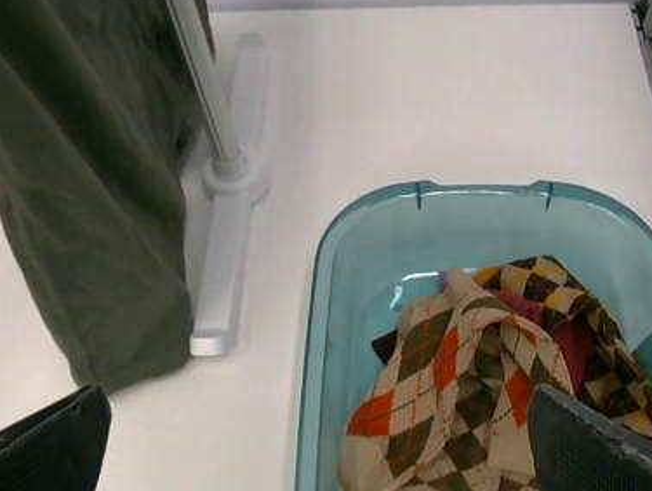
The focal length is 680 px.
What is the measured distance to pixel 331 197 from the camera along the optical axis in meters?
0.635

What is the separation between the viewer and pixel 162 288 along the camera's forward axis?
483 millimetres

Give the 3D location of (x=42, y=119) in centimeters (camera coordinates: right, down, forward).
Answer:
(-13.5, -6.0, 33.0)

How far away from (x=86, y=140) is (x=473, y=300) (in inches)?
9.92

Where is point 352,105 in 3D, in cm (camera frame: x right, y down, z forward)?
(2.7, -14.0, 70.1)

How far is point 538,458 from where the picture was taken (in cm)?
14.0

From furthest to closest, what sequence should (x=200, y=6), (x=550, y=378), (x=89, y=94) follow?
(x=200, y=6), (x=550, y=378), (x=89, y=94)

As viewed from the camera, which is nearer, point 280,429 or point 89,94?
point 89,94

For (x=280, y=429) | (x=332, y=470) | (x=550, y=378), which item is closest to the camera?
(x=550, y=378)

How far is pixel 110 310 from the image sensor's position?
1.519 feet

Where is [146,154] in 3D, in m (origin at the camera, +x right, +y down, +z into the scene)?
(-0.117, -0.059, 0.453)

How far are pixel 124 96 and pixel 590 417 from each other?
0.390 metres

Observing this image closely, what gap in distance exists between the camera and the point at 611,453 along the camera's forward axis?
0.104m

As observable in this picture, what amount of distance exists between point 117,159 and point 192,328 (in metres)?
0.171

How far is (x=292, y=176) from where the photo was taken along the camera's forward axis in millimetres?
652

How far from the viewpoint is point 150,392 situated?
53.6 centimetres

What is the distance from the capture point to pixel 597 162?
0.638 metres

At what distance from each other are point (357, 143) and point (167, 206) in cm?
22.5

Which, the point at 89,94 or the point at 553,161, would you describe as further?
the point at 553,161

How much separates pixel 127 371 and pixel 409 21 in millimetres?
486

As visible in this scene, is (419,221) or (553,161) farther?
(553,161)

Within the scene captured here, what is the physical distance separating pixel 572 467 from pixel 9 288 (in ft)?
1.916

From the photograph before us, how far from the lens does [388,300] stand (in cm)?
56.4
